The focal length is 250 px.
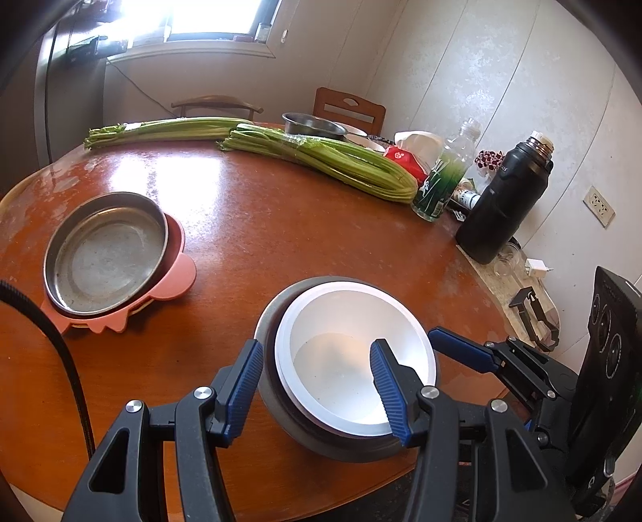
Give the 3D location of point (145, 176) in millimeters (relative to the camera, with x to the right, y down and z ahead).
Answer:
(-279, -169, 299)

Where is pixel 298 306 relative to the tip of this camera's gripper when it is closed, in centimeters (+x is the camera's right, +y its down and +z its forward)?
(-1.2, -1.9, 2.0)

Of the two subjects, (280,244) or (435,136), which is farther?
(435,136)

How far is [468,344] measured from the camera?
0.472ft

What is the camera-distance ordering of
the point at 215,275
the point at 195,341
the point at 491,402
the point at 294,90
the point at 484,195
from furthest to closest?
the point at 294,90 → the point at 484,195 → the point at 215,275 → the point at 195,341 → the point at 491,402

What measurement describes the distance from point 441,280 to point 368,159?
0.264 m

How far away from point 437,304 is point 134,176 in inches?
19.66

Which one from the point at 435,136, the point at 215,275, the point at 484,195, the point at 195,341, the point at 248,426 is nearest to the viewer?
the point at 248,426

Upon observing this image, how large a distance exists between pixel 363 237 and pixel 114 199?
1.052 feet

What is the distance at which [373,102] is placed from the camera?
117.8 centimetres

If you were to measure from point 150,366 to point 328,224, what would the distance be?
277 millimetres

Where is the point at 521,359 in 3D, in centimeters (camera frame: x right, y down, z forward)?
(14.8, 5.8, 12.8)

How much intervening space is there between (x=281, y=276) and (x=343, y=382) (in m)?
0.134

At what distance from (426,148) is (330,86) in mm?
1076

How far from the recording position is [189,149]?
389 mm

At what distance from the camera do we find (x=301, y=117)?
541 mm

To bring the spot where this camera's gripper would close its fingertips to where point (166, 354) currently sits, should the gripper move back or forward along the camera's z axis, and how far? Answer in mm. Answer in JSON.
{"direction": "forward", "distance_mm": 30}

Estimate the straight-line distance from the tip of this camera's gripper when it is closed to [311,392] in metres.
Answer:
0.036

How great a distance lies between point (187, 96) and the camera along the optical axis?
0.865 meters

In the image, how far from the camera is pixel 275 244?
27.9 centimetres

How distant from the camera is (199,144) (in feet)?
1.359

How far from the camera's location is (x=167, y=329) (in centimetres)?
17.4

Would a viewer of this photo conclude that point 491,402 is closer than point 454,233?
Yes

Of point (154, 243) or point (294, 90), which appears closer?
point (154, 243)

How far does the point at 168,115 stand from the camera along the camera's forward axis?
89.5 centimetres

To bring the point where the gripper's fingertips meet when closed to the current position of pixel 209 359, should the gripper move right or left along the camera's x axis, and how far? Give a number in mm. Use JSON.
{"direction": "left", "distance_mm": 85}

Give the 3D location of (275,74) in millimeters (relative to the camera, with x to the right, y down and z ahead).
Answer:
(-229, -1102, 958)
